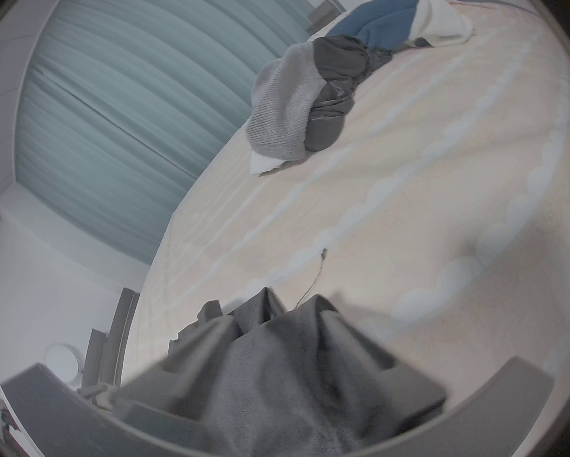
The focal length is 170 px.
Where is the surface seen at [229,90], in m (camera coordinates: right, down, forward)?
(-0.395, -1.019, 1.023)

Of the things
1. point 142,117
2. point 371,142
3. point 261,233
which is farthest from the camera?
point 142,117

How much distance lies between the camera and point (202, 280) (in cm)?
25.9

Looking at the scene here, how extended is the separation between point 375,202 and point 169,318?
41.0 cm

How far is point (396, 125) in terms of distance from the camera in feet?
0.452

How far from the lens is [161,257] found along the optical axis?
2.254 feet

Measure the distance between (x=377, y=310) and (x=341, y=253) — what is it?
0.153 feet

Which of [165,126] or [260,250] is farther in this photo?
[165,126]

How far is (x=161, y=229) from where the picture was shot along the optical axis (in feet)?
5.526

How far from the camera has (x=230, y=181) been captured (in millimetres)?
422

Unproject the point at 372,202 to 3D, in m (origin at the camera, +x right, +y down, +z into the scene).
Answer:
(0.067, -0.019, 0.123)

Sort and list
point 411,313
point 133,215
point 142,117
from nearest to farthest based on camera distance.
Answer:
point 411,313, point 142,117, point 133,215

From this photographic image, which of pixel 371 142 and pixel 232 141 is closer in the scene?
pixel 371 142

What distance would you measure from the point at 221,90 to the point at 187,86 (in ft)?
0.839

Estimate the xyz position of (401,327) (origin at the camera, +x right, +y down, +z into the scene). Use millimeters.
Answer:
(63, 52, 74)

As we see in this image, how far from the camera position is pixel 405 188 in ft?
0.356

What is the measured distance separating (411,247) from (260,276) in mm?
133

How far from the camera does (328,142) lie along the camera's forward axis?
0.198m

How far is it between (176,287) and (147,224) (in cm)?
181.5

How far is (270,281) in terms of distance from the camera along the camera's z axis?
0.156m

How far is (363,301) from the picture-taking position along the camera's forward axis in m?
0.096

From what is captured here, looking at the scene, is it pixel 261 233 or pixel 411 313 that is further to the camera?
pixel 261 233

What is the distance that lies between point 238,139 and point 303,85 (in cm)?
62.7
